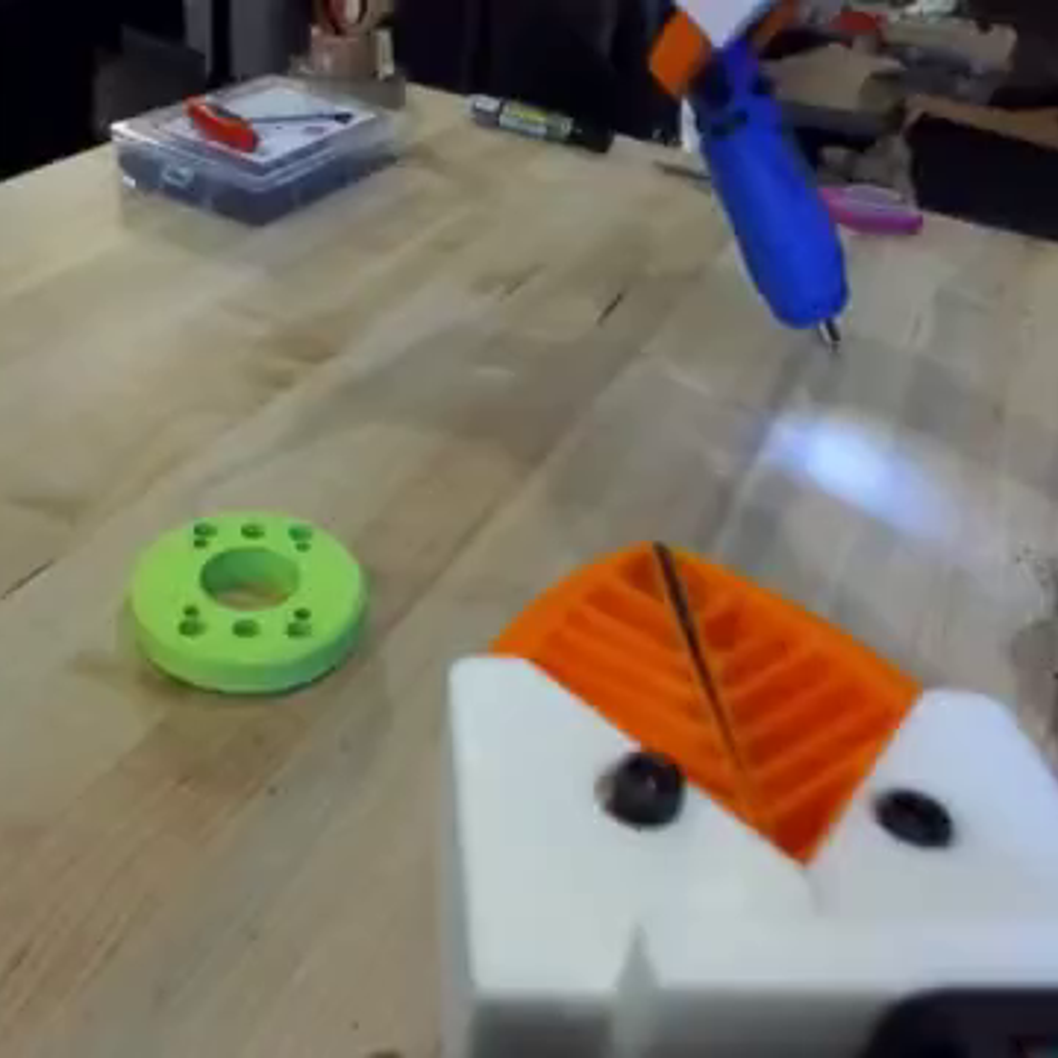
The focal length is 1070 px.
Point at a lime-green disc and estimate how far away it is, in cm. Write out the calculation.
Pixel: (245, 577)
Endpoints: (130, 602), (365, 602)
Apparent size = 365 − 130 = 235 px
Physical size ≈ 8.7 cm
Depth = focal length × physical size ÷ apparent size = 1070 × 8.7 ÷ 235 = 39.6 cm
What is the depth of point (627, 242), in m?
0.760
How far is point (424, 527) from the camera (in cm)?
47.8
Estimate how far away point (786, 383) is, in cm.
61.6
